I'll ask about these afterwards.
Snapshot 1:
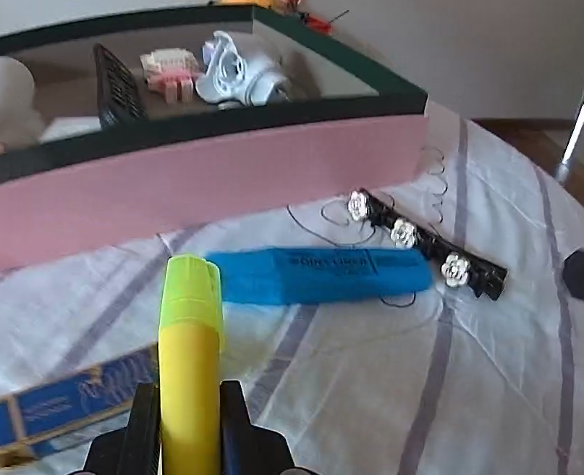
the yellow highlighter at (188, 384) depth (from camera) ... 9.5 cm
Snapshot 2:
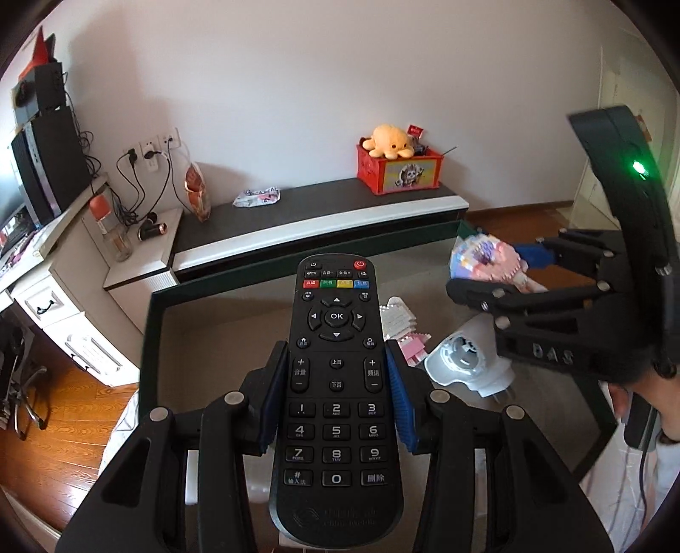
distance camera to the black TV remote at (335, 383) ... 9.8 cm
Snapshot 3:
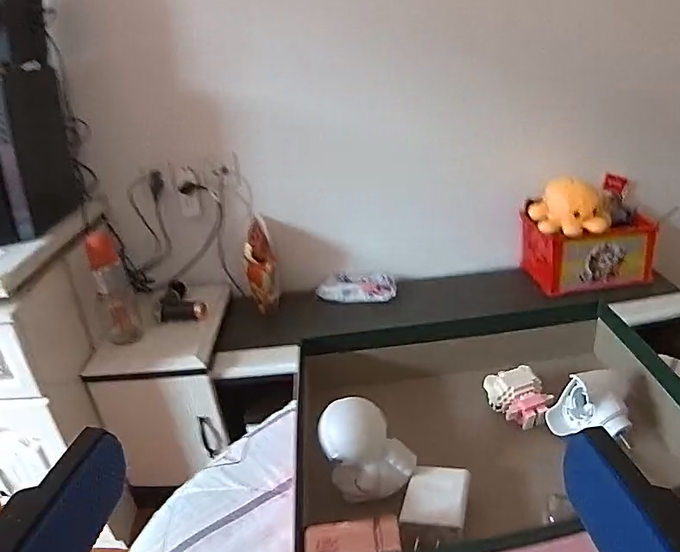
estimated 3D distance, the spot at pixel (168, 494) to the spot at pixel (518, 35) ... 148.4 cm
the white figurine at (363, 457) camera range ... 32.0 cm
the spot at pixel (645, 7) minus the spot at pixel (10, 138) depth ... 27.1 cm
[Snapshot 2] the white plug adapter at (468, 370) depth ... 15.1 cm
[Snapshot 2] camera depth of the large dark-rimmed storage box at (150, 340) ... 14.7 cm
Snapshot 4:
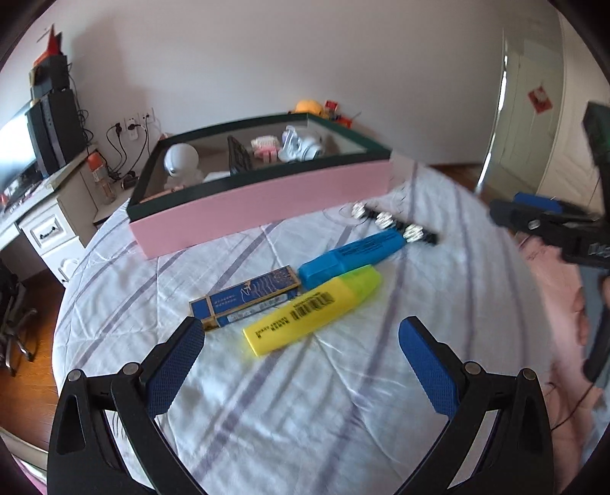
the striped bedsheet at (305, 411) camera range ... 10.9 cm
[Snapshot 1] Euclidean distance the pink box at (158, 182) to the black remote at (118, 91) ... 10.0 cm
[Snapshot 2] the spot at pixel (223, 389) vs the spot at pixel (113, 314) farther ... the spot at pixel (113, 314)
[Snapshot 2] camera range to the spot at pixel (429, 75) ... 88.4 cm
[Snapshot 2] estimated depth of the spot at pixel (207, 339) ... 20.0 cm
